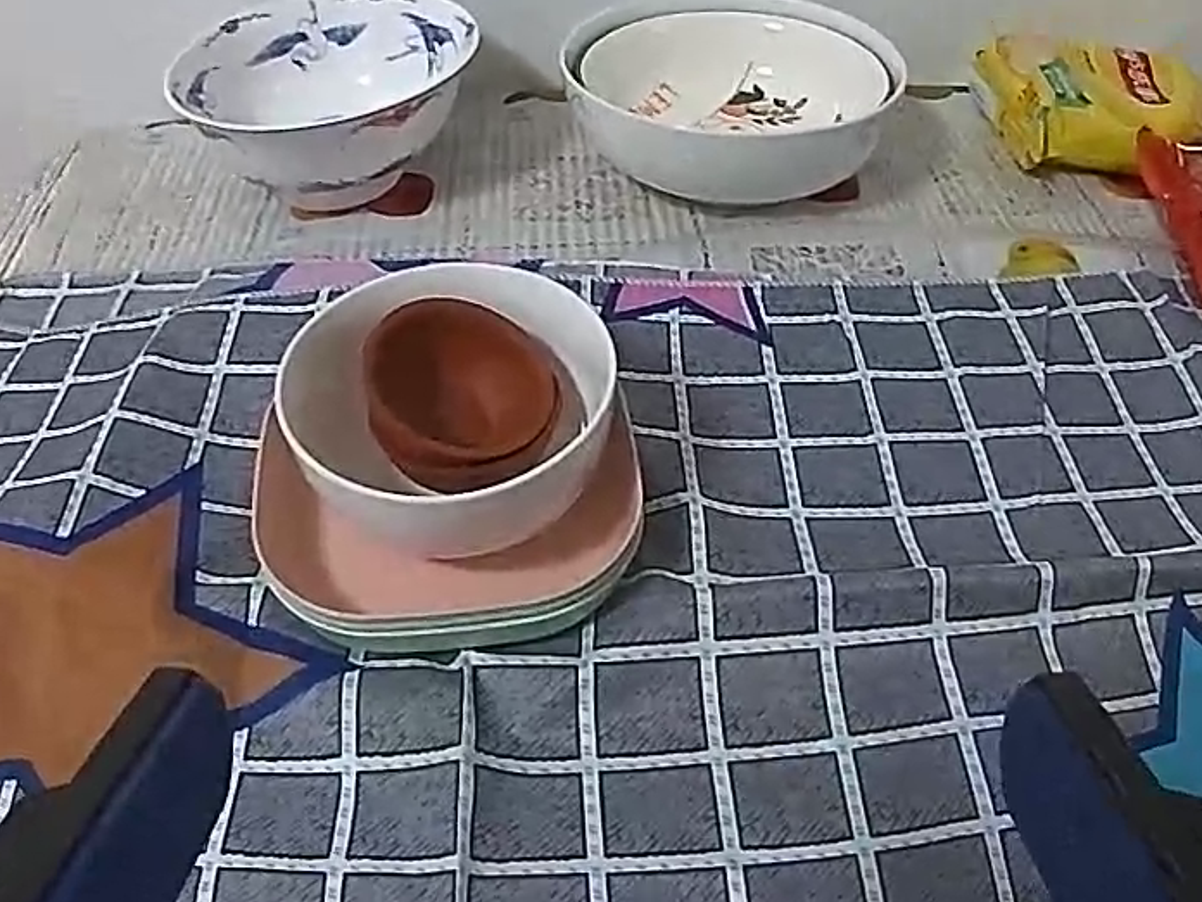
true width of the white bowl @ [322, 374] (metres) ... 0.121
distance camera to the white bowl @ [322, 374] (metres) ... 0.383
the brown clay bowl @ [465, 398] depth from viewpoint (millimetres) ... 400
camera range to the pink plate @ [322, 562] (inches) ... 14.7
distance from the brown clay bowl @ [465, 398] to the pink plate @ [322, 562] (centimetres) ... 8.2
